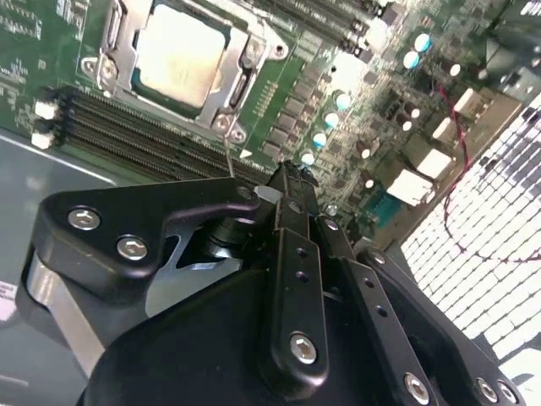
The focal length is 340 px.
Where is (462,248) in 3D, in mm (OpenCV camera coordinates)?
(96, 23, 164)

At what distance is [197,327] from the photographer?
64 millimetres

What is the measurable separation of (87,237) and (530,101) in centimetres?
19.5

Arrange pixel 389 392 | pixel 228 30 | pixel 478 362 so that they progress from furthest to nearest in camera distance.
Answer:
pixel 228 30 → pixel 478 362 → pixel 389 392

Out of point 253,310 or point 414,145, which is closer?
point 253,310

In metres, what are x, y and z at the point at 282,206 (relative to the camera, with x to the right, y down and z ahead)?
(0.005, 0.002, 0.116)

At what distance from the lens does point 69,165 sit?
8.53 inches

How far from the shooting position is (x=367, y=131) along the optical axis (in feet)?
0.68

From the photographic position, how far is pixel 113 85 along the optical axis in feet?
0.64

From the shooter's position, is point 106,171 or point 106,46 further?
point 106,171

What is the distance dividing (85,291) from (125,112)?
0.532 ft

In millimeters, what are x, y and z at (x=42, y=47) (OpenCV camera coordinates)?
(-127, -86, 186)

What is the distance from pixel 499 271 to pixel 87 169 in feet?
0.78

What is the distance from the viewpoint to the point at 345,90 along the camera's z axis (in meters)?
0.20

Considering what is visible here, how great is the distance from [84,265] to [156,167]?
0.547 feet

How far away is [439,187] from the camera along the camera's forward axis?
0.19 metres

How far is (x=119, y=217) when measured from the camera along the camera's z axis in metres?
0.07

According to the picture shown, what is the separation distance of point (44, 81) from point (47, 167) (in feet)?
0.17

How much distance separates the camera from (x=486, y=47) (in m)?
0.18

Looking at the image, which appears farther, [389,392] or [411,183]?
[411,183]

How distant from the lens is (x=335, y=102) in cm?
19.6

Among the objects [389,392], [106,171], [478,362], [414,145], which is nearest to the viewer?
[389,392]
